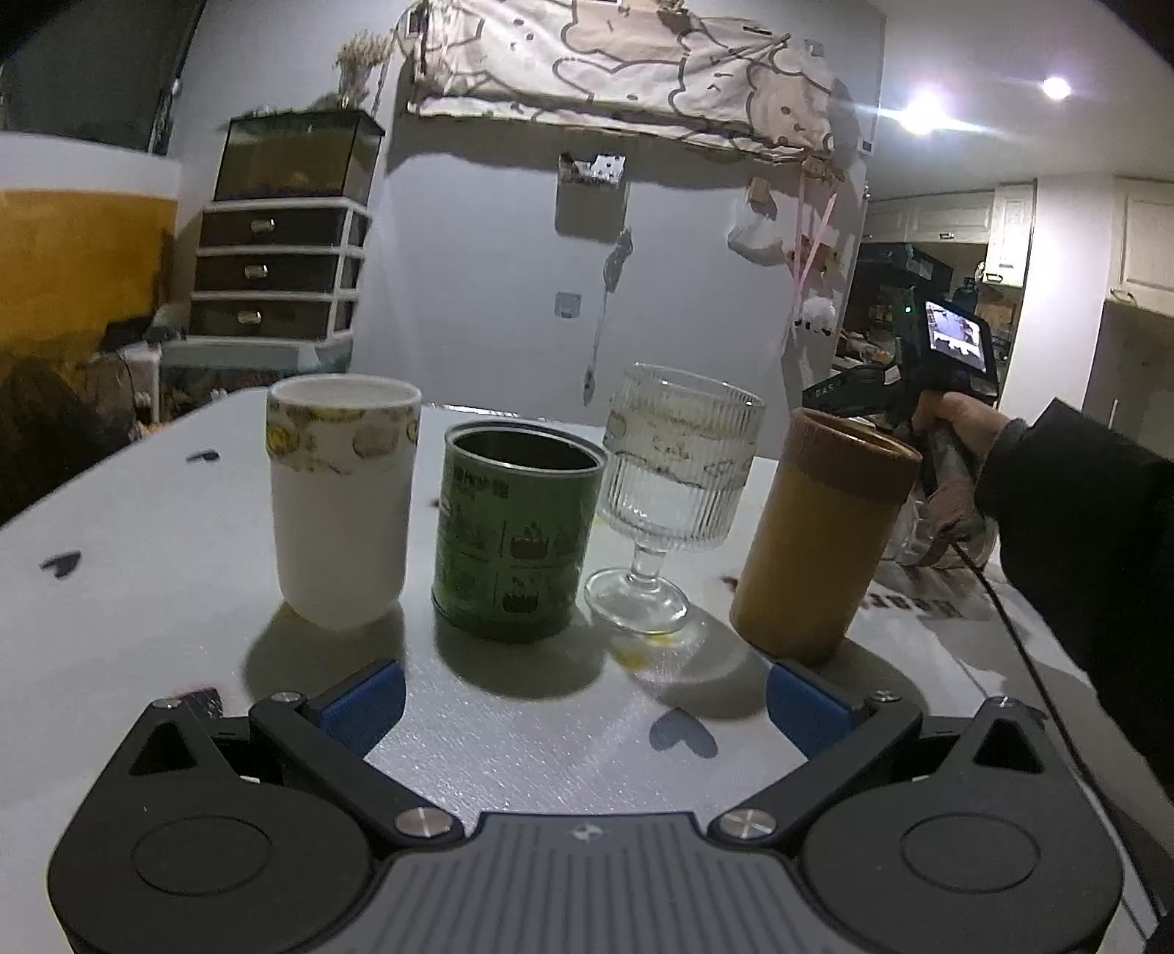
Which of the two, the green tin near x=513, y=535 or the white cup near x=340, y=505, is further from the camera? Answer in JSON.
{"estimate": "green tin"}
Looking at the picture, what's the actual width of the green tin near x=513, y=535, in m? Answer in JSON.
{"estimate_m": 0.068}
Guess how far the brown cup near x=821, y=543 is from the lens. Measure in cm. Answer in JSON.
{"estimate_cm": 24.8}
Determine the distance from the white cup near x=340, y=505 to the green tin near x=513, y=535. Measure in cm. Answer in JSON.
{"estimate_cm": 7.2}
